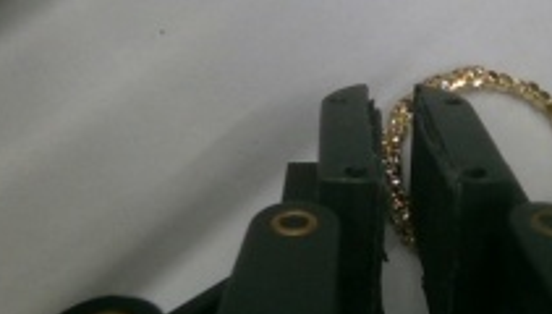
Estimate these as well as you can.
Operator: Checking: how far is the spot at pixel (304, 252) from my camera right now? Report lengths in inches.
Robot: 2.5 in
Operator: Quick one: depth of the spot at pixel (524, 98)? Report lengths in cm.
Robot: 11.3 cm
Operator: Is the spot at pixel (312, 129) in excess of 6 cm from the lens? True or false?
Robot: true
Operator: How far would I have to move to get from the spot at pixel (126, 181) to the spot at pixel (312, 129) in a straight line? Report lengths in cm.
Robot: 3.8 cm
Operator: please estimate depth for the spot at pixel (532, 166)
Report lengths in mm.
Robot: 109 mm
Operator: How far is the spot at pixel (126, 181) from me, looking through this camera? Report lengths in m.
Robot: 0.114 m
